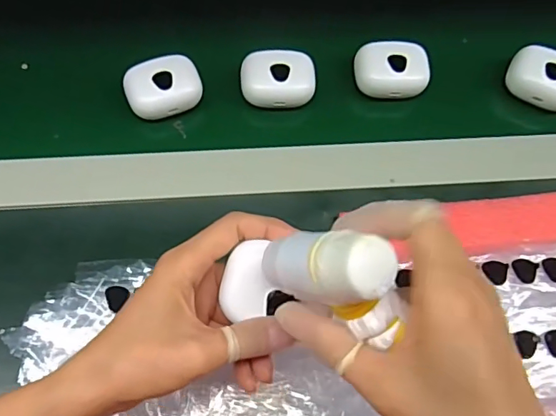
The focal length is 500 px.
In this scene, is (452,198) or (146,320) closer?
(146,320)

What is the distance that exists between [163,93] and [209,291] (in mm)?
194

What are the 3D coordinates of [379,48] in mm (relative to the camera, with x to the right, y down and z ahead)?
(81, -130, 427)

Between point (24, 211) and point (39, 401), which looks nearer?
point (39, 401)

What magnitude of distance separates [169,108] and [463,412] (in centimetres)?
30.4

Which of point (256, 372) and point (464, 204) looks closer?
point (256, 372)

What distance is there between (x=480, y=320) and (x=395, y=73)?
276 mm

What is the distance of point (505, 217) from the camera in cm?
37.9

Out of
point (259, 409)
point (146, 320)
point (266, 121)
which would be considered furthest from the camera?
point (266, 121)

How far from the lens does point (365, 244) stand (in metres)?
0.180

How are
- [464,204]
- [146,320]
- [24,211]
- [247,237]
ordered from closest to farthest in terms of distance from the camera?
1. [146,320]
2. [247,237]
3. [24,211]
4. [464,204]

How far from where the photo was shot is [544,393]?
32.4 centimetres

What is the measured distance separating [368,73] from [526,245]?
18.0 cm

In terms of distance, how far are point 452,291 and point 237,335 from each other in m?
0.096

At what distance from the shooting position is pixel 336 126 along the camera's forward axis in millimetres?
453

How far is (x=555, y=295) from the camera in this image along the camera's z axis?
13.54 inches

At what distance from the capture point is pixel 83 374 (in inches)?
8.43

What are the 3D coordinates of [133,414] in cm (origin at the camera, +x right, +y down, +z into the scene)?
(-9.0, 12.9, 30.0)

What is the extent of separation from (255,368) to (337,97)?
29.0 centimetres

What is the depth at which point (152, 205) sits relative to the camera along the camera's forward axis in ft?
1.208

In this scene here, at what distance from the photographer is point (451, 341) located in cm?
18.3

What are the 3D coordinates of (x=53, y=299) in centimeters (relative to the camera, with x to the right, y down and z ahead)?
(-15.1, 6.1, 32.2)

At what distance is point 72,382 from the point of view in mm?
214
